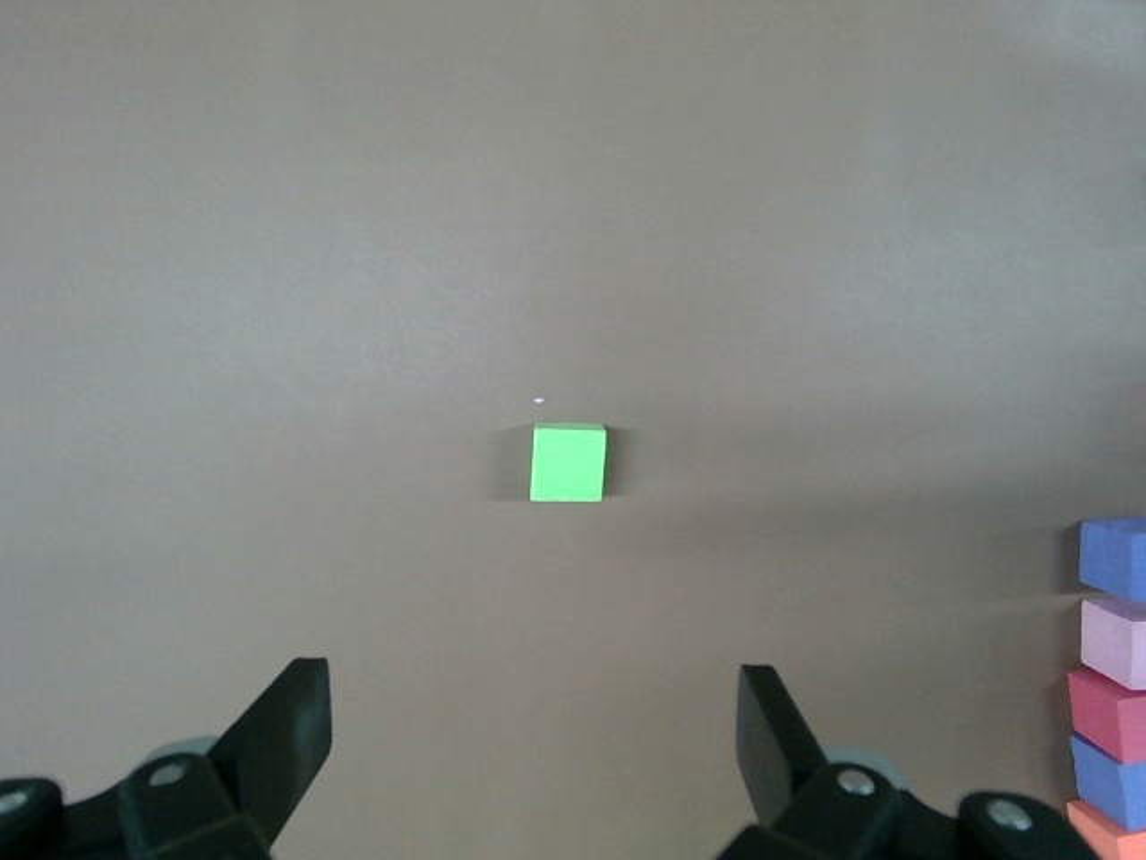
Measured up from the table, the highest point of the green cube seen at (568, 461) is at 5.9 centimetres.
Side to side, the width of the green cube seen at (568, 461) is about 5.9 centimetres.
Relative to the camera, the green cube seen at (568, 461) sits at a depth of 57.1 centimetres.
